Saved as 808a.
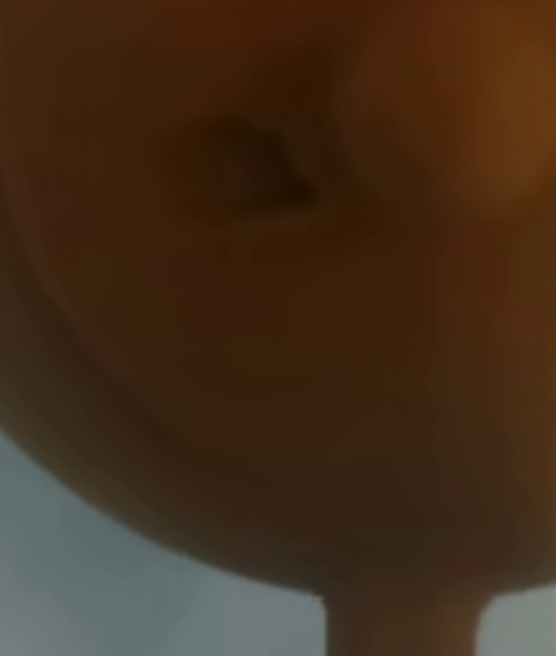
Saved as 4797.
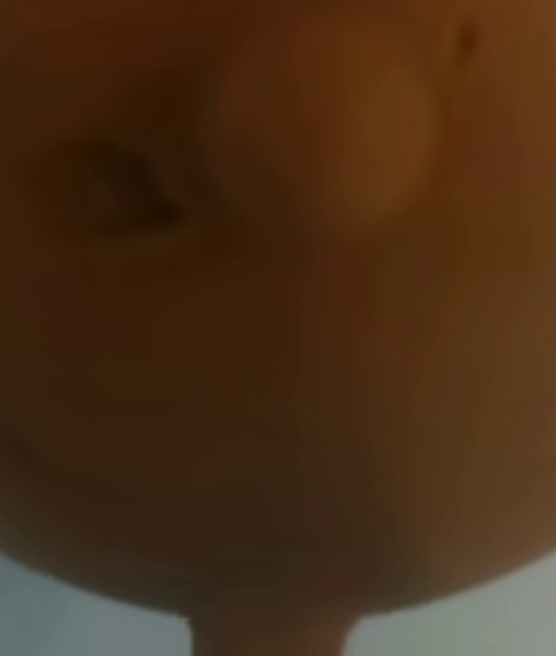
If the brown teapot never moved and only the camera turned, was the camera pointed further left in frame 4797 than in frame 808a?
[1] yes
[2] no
[2] no
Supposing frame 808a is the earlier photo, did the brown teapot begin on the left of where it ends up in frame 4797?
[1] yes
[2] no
[2] no
